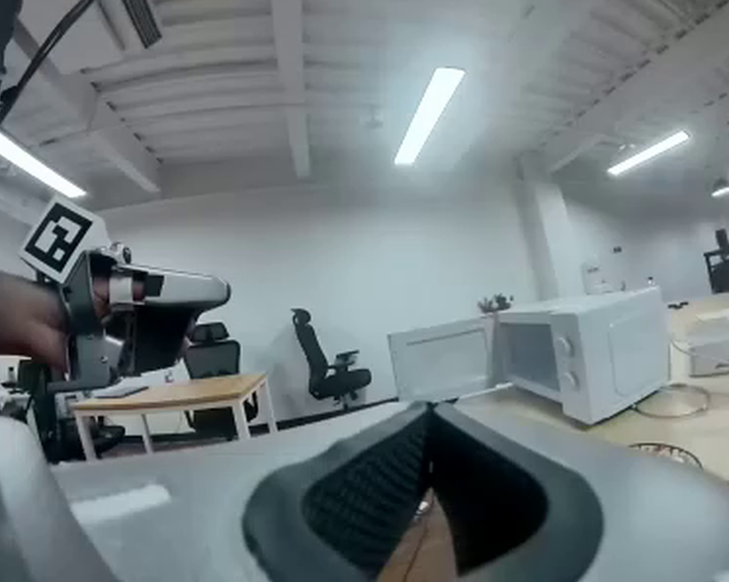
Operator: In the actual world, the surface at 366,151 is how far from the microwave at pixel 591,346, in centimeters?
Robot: 329.9cm
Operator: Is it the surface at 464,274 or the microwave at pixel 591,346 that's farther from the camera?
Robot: the surface at 464,274
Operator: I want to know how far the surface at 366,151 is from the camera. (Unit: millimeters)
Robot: 3235mm
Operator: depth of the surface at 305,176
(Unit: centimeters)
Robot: 318.1cm
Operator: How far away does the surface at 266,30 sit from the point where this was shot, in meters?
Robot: 1.527m
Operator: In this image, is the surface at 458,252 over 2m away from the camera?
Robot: yes
